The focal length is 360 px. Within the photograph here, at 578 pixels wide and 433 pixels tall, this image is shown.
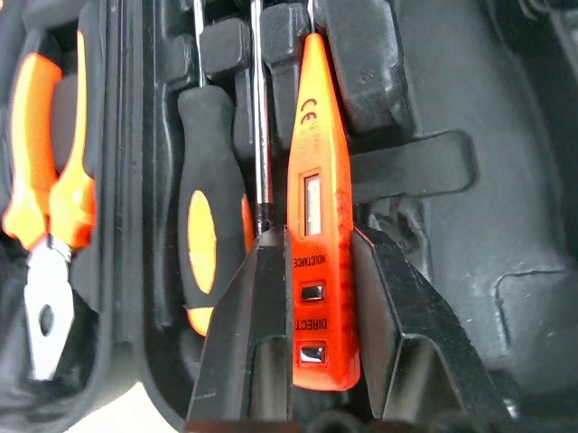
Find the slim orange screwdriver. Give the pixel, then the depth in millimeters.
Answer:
[315, 179], 97 millimeters

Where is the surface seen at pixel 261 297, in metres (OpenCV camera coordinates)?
(-0.005, 0.015, 0.069)

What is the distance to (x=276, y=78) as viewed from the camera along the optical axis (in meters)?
0.117

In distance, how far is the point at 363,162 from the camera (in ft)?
0.368

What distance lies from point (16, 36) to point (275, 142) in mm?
138

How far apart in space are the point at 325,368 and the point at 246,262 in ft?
0.101

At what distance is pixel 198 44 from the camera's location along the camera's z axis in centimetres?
13.1

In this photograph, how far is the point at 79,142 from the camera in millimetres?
130

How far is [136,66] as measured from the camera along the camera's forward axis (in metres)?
0.126

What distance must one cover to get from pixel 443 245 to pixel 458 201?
0.014 m

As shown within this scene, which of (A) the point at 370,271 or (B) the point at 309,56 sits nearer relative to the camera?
(A) the point at 370,271

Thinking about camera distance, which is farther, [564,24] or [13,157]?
[13,157]

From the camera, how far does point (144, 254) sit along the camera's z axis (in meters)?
0.111

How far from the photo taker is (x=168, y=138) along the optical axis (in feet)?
0.397

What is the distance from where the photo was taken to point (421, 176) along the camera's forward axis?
107mm

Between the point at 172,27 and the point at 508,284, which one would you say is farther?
the point at 172,27

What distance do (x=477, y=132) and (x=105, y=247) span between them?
120 millimetres

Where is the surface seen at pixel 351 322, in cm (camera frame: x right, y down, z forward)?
(1.5, 2.5, 8.5)
